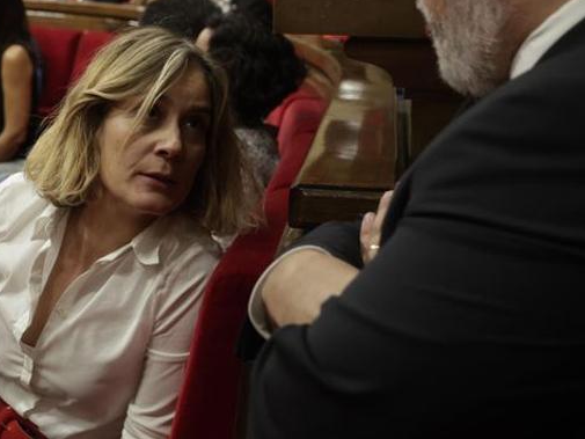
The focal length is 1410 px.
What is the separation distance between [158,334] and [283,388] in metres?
0.57

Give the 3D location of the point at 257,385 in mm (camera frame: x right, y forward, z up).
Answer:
(-17, 673, -79)

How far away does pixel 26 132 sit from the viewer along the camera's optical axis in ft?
10.9

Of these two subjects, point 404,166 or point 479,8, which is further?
point 404,166

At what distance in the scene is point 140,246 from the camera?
1.22 metres

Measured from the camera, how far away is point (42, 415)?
4.00 ft

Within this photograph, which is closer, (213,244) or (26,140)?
(213,244)

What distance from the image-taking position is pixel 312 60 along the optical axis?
2641 mm

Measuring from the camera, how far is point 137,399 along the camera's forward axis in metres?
1.18

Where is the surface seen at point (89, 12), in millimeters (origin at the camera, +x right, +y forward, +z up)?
(-631, 4361, 646)

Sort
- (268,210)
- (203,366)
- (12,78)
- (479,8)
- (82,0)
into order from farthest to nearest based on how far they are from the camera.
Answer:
(82,0) > (12,78) > (268,210) > (203,366) > (479,8)

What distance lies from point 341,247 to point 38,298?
19.2 inches

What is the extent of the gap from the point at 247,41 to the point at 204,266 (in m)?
0.82

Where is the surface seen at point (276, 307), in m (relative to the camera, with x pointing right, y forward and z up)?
(-0.01, 0.74, -0.05)

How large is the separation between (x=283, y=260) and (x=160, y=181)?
468mm

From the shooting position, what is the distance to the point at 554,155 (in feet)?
1.94

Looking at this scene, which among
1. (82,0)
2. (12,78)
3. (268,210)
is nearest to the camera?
(268,210)

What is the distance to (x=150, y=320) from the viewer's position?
47.2 inches

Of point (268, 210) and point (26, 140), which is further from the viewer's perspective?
point (26, 140)

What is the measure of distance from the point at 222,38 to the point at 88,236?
0.78 m

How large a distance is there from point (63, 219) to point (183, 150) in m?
0.13

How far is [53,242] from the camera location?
125cm

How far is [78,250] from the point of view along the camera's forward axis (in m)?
1.26
